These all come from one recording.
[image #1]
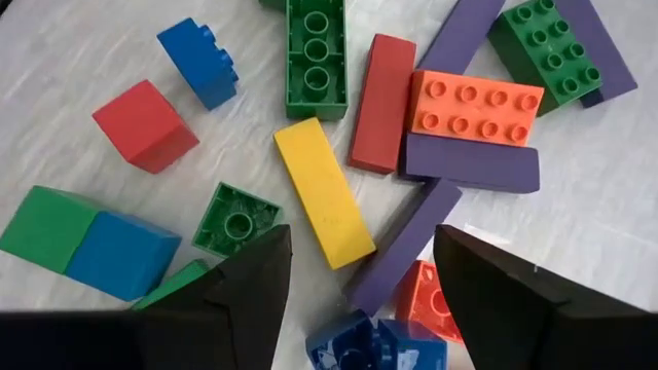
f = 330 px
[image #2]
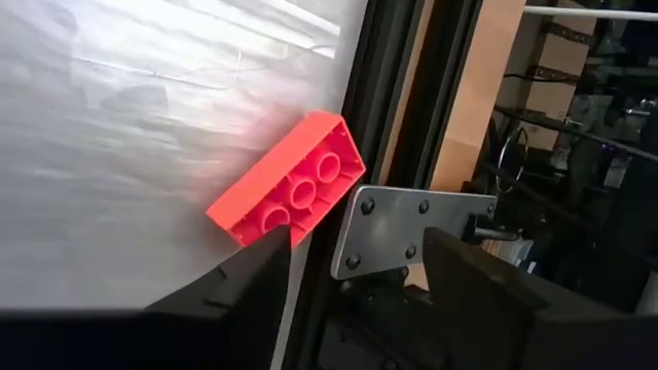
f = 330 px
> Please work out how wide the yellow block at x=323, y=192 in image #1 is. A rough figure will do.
26 millimeters.
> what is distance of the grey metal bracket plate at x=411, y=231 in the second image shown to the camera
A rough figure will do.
213 millimeters.
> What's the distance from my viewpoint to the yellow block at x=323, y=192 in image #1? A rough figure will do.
170 millimeters.
